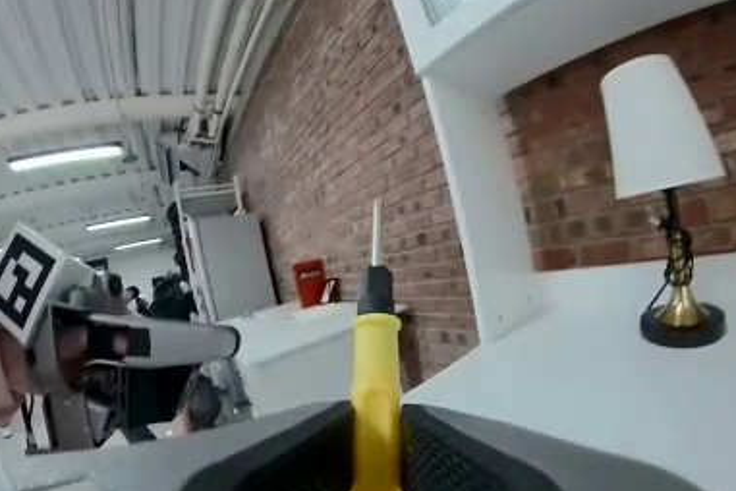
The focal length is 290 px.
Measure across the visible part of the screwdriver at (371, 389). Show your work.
Physical size: about 1.9 cm
Edges: (352, 389), (400, 389)
Size in the image = 400 - 352 = 48 px
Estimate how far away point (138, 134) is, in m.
2.51
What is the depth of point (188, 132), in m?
2.56
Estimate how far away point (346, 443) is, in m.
0.10
